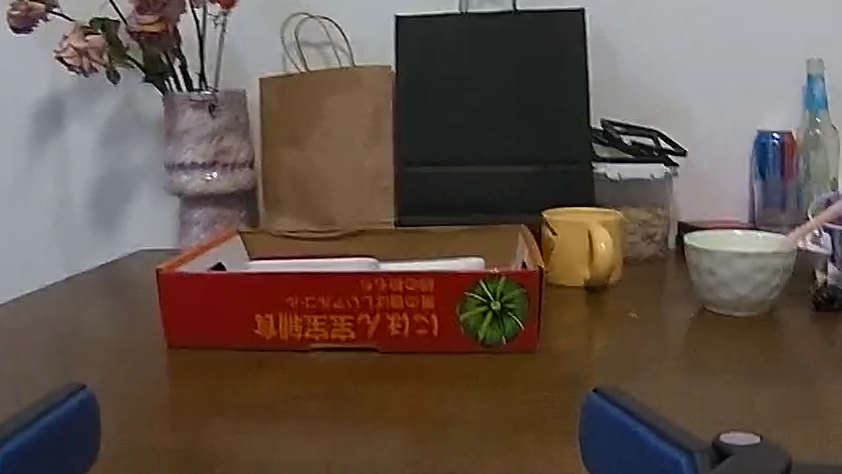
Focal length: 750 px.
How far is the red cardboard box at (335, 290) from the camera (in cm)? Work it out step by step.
Physical span: about 32.5 cm
Endpoints: (159, 293), (541, 288)
Apparent span = sqrt((541 - 159)^2 + (293 - 288)^2) = 382 px
Distance = focal length * physical span / apparent span = 750 * 32.5 / 382 = 63.8 cm
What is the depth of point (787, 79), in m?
0.918
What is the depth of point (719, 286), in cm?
64.2
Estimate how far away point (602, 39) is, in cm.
98.5
